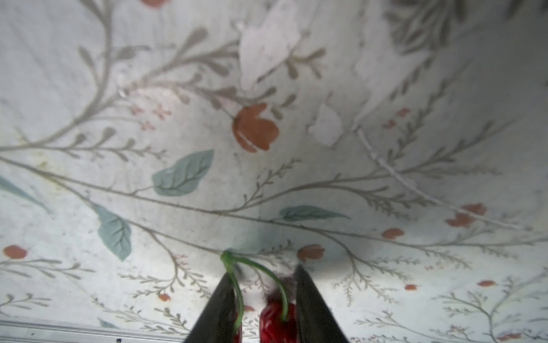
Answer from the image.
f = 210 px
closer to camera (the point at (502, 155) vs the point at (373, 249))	point at (502, 155)
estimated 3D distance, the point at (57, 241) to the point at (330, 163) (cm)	10.4
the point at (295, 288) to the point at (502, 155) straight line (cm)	9.0
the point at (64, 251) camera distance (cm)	8.0
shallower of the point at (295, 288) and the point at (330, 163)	point at (330, 163)
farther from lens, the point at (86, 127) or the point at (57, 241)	point at (57, 241)
